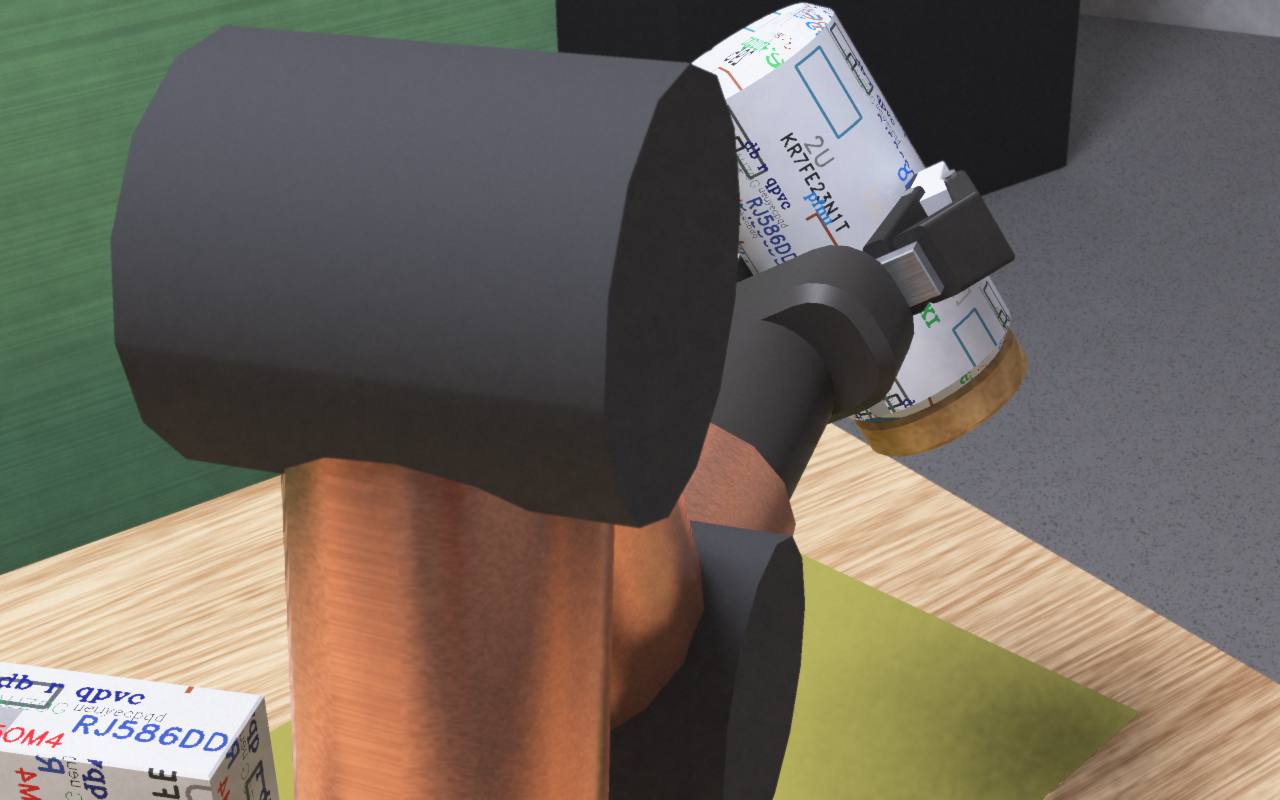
What's the range from the camera to the spot at 270,725?
Answer:
83.5cm
Next: the spot at 367,138 or the spot at 902,255, which is closer to the camera?
Answer:
the spot at 367,138
Can you tell how far the spot at 693,138 is from the camera?
Answer:
31.9cm
Let me know the depth of the spot at 1085,568.
Answer:
214.2cm
Which object has the greater depth, the spot at 1221,703 or the spot at 267,493?
Answer:
the spot at 267,493
Any idea how far the spot at 693,138 is from the spot at 367,138?
Answer:
5.4cm
